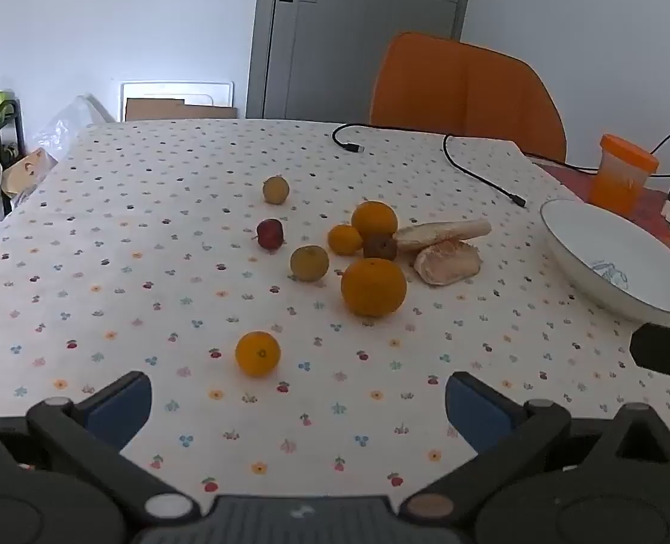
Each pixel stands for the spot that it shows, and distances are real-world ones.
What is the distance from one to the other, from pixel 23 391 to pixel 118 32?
5.510 feet

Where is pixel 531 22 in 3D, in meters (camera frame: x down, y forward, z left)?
(-0.849, 1.257, -0.691)

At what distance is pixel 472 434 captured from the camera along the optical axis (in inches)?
4.51

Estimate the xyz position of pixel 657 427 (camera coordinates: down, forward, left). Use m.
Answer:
(0.033, 0.073, -0.069)

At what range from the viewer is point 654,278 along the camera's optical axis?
15.76 inches

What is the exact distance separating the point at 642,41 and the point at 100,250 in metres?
1.26

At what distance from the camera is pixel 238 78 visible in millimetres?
1631

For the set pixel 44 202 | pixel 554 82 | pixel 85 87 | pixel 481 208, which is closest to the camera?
pixel 44 202

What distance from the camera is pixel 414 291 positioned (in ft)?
1.08

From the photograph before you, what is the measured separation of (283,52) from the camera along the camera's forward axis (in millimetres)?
1590

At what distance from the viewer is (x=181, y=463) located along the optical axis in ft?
0.61

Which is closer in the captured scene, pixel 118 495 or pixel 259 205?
pixel 118 495

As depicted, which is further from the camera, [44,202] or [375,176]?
[375,176]

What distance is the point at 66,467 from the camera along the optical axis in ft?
0.22

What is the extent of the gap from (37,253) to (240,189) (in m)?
0.20

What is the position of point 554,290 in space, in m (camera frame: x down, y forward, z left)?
(0.016, 0.368, -0.198)

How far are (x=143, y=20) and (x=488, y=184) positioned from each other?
1511 millimetres

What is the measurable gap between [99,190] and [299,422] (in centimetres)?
30.5

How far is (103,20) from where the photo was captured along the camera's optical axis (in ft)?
4.39

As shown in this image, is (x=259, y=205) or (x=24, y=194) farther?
(x=24, y=194)

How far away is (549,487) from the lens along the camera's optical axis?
6.0cm

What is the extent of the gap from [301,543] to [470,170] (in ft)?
1.90

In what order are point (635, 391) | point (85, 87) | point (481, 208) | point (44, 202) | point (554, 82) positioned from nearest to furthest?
1. point (635, 391)
2. point (44, 202)
3. point (481, 208)
4. point (554, 82)
5. point (85, 87)
